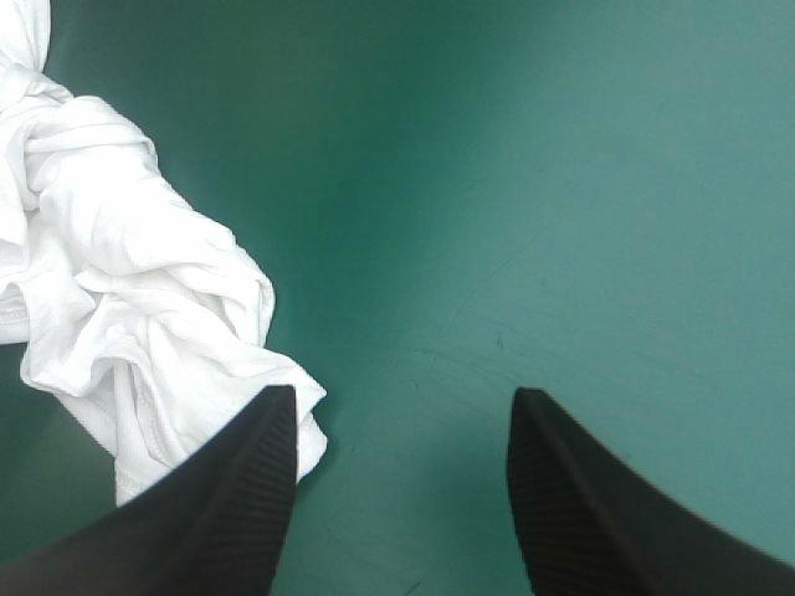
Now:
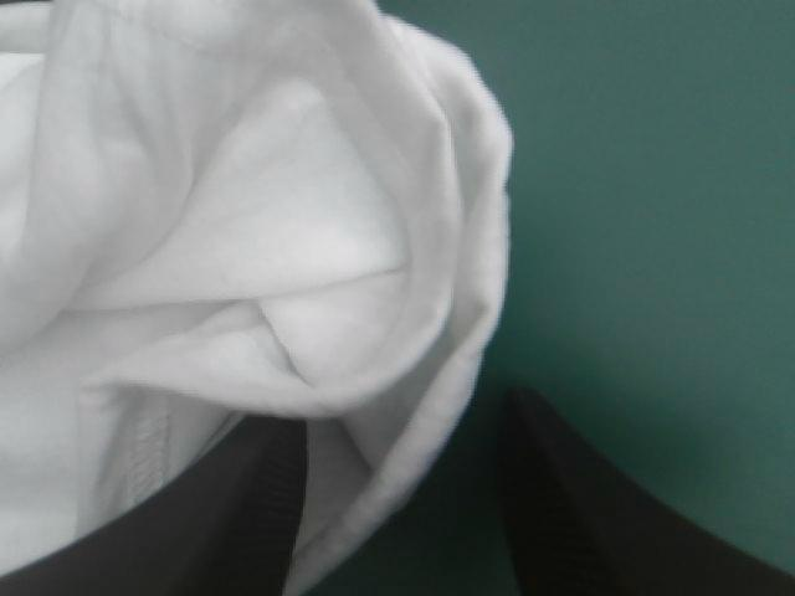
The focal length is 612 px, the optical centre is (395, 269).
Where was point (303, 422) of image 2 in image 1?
on the gripper
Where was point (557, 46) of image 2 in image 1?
[712, 151]
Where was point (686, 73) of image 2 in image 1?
[764, 168]
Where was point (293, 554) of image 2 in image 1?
on the gripper
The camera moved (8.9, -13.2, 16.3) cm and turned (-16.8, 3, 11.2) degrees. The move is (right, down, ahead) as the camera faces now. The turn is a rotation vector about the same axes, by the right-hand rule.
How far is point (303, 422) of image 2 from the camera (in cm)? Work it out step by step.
Same point in image 1: it moves with the camera, so can't triangulate
Depth ≈ 11.4 cm
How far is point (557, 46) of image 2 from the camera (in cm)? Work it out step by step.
Same point in image 1: (712, 151)
Lens distortion: small
With the camera's turn undone = (712, 151) rotated by (16.8, -3, -11.2) degrees = (658, -111)
Shift in y = -111 - 46 = -157 px
Pixels from centre = -111 - 269 = -380 px
Depth = (focal length * move down - pixels from centre * move ahead) / shift = (612 * (-13.2) - (-380) * 16.3) / (-157) = (-8078.4 - (-6194)) / (-157) = -1884.4 / (-157) = 12.0 cm
